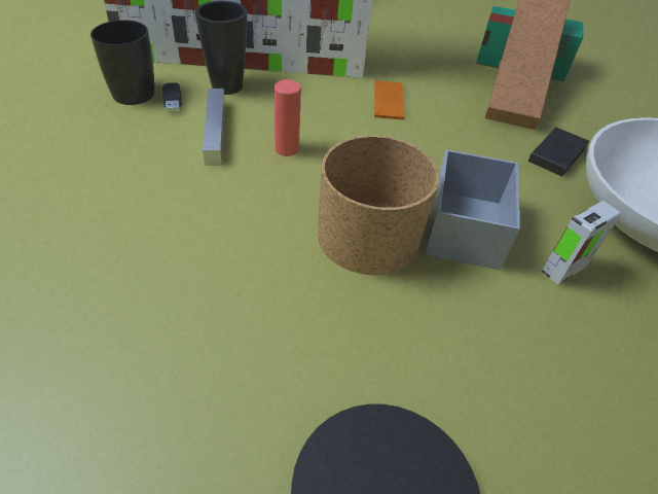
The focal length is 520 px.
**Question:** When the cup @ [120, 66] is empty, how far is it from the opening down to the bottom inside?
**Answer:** 5.7 centimetres

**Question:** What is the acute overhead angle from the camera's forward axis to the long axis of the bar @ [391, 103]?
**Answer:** 1 deg

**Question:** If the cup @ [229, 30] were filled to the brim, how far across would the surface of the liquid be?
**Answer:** 3.9 centimetres

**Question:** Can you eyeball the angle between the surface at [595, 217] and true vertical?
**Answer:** 90 deg

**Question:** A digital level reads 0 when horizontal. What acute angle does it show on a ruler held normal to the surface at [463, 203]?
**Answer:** 90 deg

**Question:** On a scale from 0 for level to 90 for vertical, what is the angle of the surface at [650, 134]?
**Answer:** 69 deg

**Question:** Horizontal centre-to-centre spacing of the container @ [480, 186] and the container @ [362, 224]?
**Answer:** 7.4 centimetres

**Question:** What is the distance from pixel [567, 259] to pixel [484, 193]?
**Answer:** 8.8 centimetres

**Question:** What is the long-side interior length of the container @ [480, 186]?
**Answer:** 6.8 centimetres

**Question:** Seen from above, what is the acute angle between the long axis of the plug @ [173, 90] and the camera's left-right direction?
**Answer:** 77 deg

